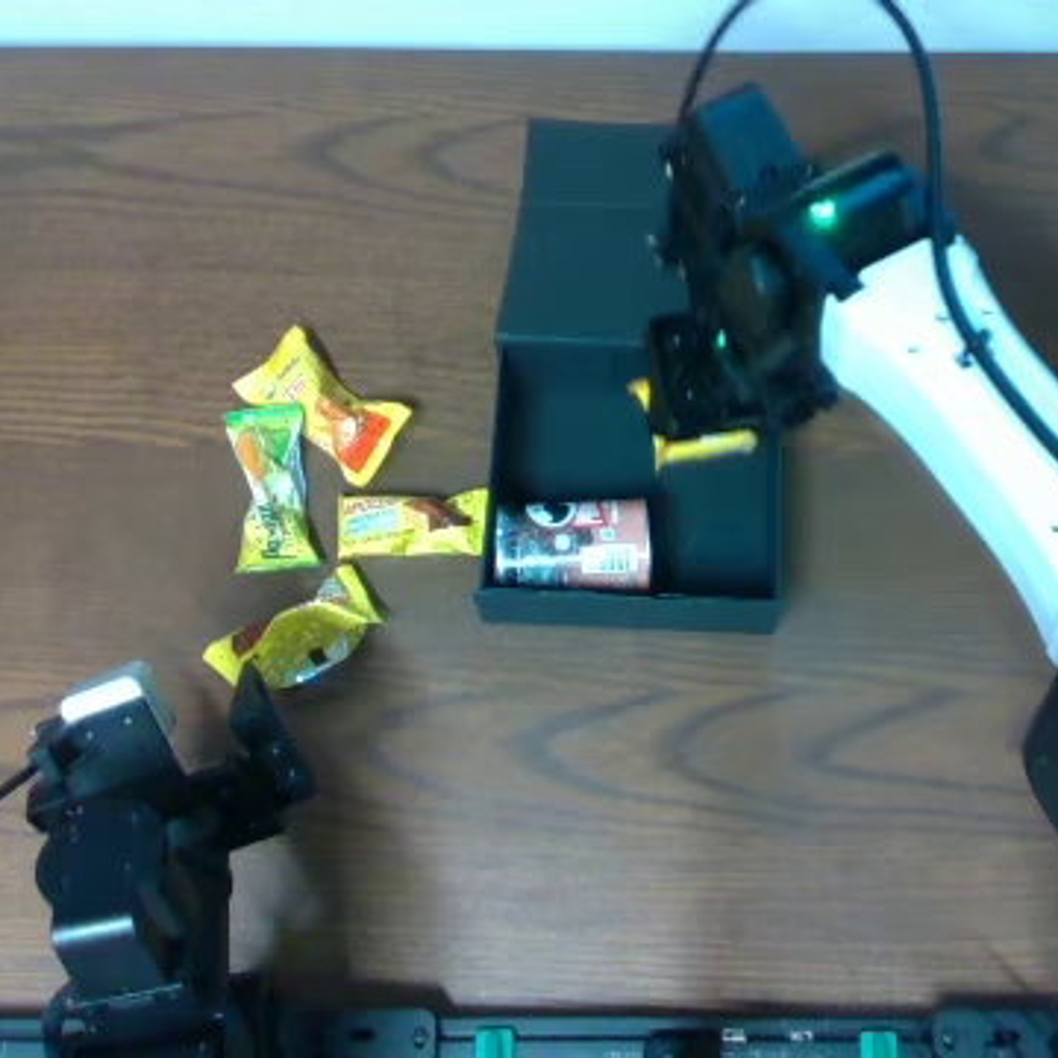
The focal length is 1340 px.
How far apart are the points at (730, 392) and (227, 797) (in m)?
0.342
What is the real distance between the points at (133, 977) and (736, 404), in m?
0.401
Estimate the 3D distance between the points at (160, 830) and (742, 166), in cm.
39.9
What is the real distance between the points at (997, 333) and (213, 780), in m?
0.455
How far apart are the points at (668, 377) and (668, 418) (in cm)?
2.3
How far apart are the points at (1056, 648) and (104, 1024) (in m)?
0.452
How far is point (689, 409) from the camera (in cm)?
71.5
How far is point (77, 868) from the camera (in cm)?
58.7
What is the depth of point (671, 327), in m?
0.724
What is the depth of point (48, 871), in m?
0.587
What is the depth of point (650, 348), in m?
0.721
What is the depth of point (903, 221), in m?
0.551
